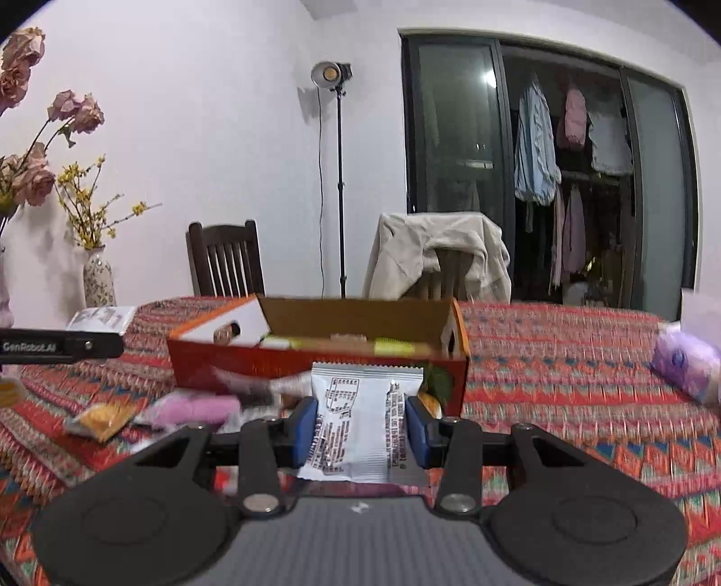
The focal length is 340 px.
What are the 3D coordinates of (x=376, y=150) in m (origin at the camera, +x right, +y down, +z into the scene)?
(0.092, -1.052, 1.816)

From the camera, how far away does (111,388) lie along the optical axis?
348 mm

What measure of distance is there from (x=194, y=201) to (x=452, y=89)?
178.5 centimetres

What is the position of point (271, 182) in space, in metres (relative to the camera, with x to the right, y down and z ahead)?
(-0.421, -0.670, 1.427)

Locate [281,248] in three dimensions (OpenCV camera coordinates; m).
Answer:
(-0.386, -0.375, 1.573)

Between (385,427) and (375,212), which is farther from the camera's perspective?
(375,212)

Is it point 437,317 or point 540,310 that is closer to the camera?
point 437,317

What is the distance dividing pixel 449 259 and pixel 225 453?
4.137 ft

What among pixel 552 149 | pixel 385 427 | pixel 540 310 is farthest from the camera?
pixel 552 149

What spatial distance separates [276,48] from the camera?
1.276 meters

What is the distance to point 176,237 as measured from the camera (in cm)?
91.1

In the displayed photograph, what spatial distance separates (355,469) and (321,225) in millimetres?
1928

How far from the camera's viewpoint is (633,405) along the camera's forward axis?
11.04 inches

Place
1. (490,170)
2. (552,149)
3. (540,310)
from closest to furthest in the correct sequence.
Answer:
(540,310), (490,170), (552,149)

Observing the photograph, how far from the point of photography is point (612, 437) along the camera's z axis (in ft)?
0.776

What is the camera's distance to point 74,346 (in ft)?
0.463

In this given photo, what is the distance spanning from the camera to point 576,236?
273.0cm

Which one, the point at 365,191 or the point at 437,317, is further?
the point at 365,191

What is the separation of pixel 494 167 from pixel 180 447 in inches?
88.22

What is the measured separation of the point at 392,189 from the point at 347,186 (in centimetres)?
27.1

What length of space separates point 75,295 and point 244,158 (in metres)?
0.921

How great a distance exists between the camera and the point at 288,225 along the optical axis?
1.612m

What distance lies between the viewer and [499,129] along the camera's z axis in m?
1.726
